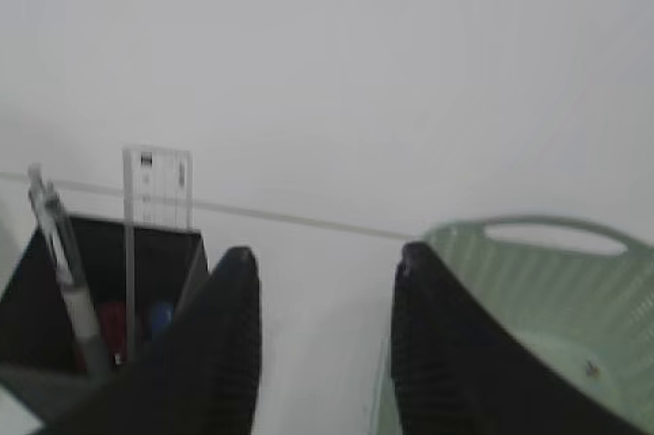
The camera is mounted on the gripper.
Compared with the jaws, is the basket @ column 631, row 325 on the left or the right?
The basket @ column 631, row 325? right.

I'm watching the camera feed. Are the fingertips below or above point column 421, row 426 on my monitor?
The fingertips appear above point column 421, row 426 in the picture.

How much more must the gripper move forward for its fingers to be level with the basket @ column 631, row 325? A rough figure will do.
That'd be 17 centimeters.

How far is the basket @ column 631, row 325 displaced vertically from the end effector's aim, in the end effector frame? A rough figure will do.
Jog 16 centimeters down.

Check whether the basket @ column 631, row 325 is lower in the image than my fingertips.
Yes.

